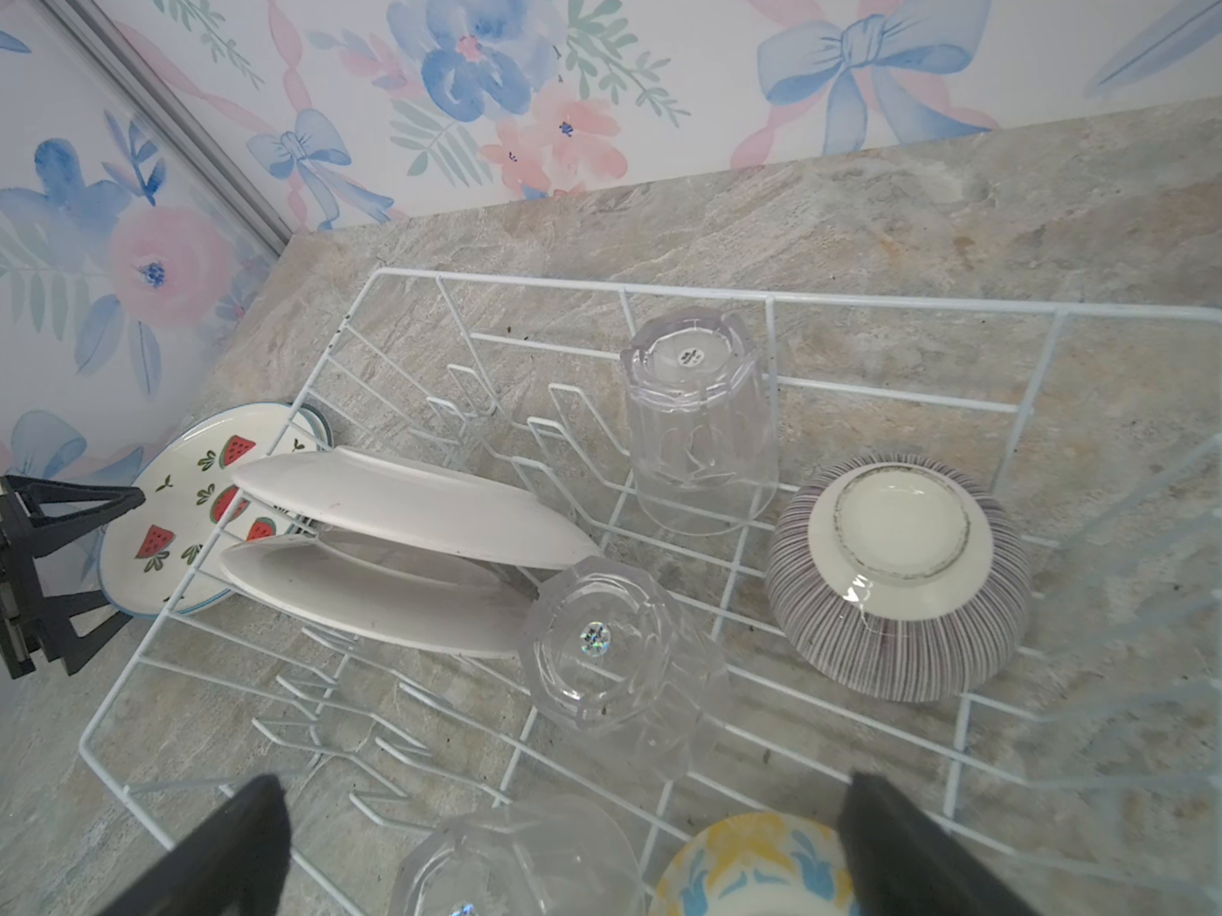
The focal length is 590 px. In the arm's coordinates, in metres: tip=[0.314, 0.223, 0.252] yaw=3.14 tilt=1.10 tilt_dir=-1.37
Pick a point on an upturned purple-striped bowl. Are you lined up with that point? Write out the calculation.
Upturned purple-striped bowl: at (899, 575)
Spot straight below the gripper: (724, 859)
Error right in the picture ≈ 0.087 m
Error up in the picture ≈ 0.088 m
Picture right, in the arm's axes = (cos(yaw), sin(yaw)) = (cos(3.14), sin(3.14)) = (-1.000, 0.002)
Picture up, in the arm's axes = (-sin(yaw), cos(yaw)) = (-0.002, -1.000)
Move = error right * picture right + error up * picture up = 0.087 * (-1.000, 0.002) + 0.088 * (-0.002, -1.000) = (-0.087, -0.088) m
Goal = tip + move = (0.314, 0.223) + (-0.087, -0.088) = (0.227, 0.135) m
Distance to move = sqrt((-0.087)^2 + (-0.088)^2) = 0.124 m
Lined up (within 0.02 m)? 0.124 >= 0.02, so no
